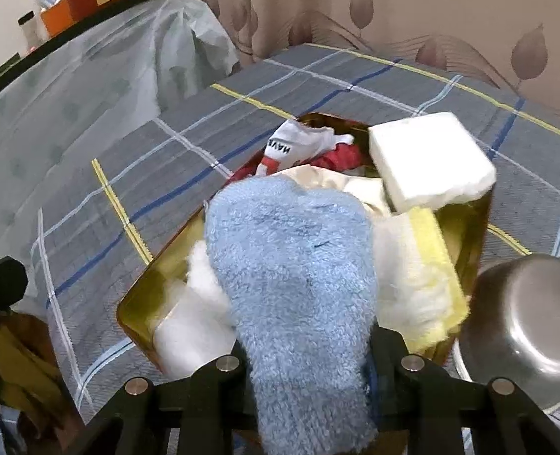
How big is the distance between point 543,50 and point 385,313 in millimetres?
420

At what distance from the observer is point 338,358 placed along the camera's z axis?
0.249 ft

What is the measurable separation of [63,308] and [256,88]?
0.38m

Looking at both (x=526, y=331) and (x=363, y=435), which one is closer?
(x=363, y=435)

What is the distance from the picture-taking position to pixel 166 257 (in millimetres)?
194

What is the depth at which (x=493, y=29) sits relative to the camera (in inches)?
10.93

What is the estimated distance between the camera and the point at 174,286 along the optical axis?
0.676 feet

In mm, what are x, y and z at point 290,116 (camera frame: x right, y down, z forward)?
(11, -134, 352)

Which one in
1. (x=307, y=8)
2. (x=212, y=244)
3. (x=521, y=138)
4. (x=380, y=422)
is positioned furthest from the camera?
(x=307, y=8)

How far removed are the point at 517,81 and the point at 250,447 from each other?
51.7cm

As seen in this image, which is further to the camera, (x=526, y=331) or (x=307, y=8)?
(x=307, y=8)

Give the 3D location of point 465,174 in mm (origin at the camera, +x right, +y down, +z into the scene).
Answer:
(115, -34, 163)

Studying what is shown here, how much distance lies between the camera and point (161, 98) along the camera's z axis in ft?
2.45

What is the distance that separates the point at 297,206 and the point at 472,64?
0.43 metres

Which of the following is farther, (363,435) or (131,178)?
(131,178)

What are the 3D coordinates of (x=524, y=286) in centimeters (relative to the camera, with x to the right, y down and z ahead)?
(14.6, 3.7, 13.9)

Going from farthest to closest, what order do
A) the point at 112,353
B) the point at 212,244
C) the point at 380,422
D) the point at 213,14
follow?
the point at 213,14 → the point at 112,353 → the point at 212,244 → the point at 380,422

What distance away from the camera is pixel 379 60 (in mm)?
426

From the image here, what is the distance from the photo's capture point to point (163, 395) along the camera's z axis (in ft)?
0.23

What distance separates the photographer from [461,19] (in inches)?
12.04

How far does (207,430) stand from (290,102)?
0.38 m

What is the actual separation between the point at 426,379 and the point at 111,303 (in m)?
0.24

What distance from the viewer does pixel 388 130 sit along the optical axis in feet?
0.64
